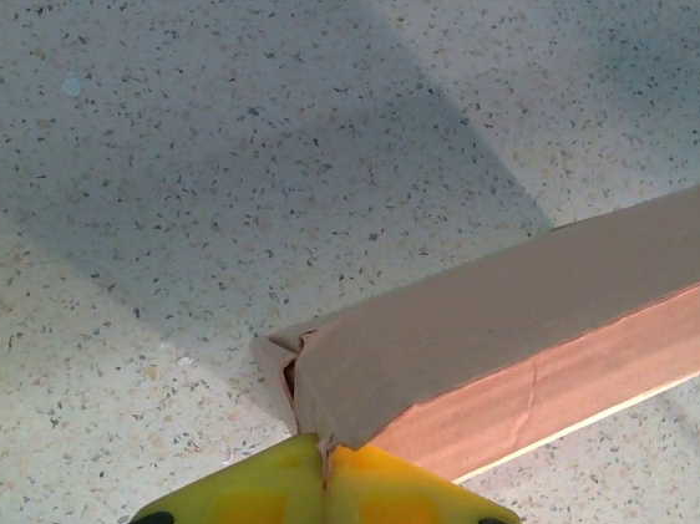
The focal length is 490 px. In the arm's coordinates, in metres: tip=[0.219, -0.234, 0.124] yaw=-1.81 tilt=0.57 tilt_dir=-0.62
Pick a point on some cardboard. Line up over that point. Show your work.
Cardboard: pixel (461, 369)
Where the gripper would land: (265, 382)
Error right in the picture ≈ 0.026 m
Error up in the picture ≈ 0.019 m
Picture right, in the arm's axes = (cos(yaw), sin(yaw)) = (cos(-1.81), sin(-1.81)) = (-0.237, -0.972)
Picture up, in the arm's axes = (-sin(yaw), cos(yaw)) = (0.972, -0.237)
Move = error right · picture right + error up · picture up = 0.026 · (-0.237, -0.972) + 0.019 · (0.972, -0.237) = (0.012, -0.030) m
Goal = tip + move = (0.219, -0.234) + (0.012, -0.030) = (0.231, -0.264) m
Distance to move = √(0.012² + (-0.030)²) = 0.032 m
Lined up to begin with (within 0.02 m)? 0.032 ≥ 0.02, so no
